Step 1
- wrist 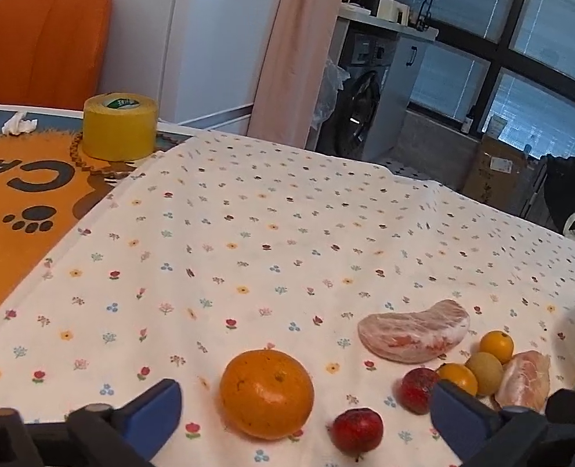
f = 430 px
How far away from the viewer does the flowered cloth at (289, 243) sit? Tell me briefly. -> The flowered cloth at (289, 243) sits about 33.4 centimeters away.
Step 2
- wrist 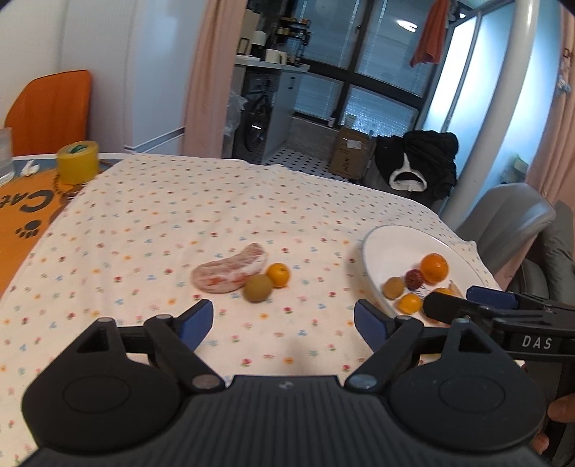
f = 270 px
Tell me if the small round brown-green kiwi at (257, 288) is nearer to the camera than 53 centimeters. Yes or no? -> yes
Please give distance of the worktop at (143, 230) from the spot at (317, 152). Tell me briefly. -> They're about 260.7 centimeters apart.
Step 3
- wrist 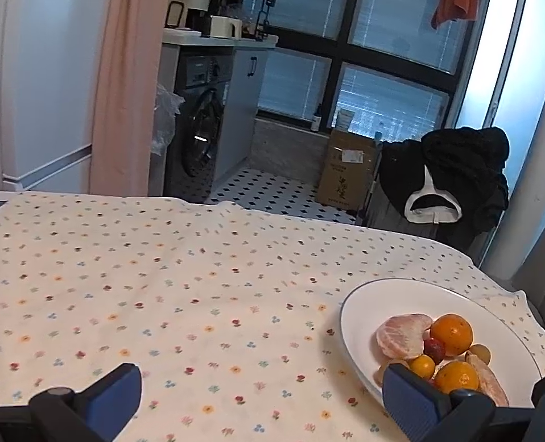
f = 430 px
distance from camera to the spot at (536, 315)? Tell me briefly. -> About 106.5 centimeters.
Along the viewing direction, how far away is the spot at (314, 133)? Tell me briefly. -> 275.7 centimeters.
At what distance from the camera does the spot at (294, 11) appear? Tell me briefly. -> That's 263.4 centimeters.
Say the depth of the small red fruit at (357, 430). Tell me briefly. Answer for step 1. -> It's 18.0 centimeters away.
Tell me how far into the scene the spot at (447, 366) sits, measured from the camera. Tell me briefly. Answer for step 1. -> Looks like 23.1 centimeters.
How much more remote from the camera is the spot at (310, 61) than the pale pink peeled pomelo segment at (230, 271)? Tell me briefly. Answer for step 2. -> 203.4 centimeters, approximately.
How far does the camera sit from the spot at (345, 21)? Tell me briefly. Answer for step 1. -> Depth: 143.0 centimeters.
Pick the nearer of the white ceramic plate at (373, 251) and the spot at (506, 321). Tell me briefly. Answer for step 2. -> The nearer one is the spot at (506, 321).
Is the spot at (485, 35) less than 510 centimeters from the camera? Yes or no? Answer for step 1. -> yes
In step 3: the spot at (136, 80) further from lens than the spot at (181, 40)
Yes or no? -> no
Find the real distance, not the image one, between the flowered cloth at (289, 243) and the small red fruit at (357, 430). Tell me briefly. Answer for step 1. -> ~17.7 centimeters
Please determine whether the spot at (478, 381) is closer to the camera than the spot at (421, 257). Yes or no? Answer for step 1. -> yes
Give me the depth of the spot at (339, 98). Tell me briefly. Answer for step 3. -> The camera is 277.4 centimeters from the spot at (339, 98).
